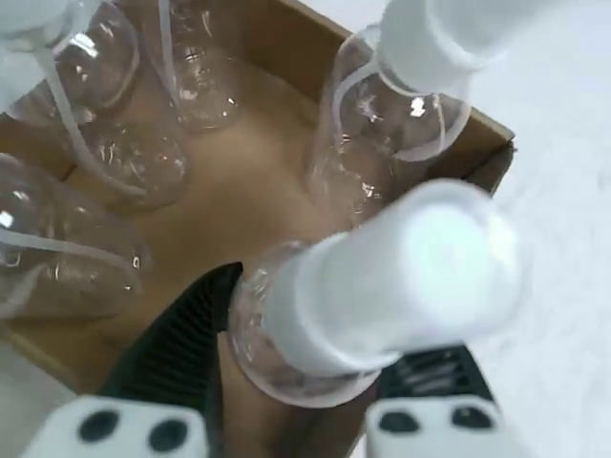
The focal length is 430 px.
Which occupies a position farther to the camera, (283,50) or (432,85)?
(283,50)

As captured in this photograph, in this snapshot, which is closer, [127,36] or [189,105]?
[127,36]

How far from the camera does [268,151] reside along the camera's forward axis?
209 mm

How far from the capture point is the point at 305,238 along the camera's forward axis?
20.1cm

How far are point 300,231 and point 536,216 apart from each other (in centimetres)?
11.9

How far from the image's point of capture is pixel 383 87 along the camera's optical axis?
0.368 ft

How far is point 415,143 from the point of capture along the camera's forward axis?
0.122m

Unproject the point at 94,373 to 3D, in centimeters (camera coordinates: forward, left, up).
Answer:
(14.4, 7.4, -4.8)

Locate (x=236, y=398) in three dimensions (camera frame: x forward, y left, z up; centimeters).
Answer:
(18.3, 3.3, -7.2)

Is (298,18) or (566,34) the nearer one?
(298,18)

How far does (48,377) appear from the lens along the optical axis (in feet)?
0.581

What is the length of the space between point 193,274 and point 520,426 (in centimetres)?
16.1

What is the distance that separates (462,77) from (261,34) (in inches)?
4.99

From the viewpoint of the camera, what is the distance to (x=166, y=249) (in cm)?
19.4

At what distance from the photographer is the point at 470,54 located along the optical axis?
3.12 inches

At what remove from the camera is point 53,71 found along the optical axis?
0.106 metres

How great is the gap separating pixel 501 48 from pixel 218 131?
155 mm

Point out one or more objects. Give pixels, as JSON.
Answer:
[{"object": "capped bottle", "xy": [401, 278]}]
